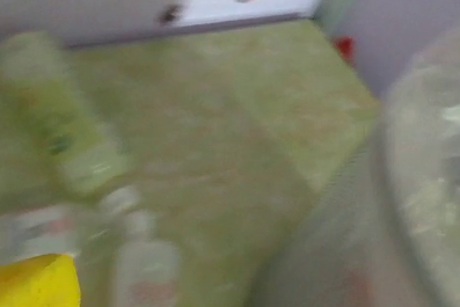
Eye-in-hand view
The real-world width of the pale green bottle is close to 0.06 m.
The pale green bottle is at a depth of 0.44 m.
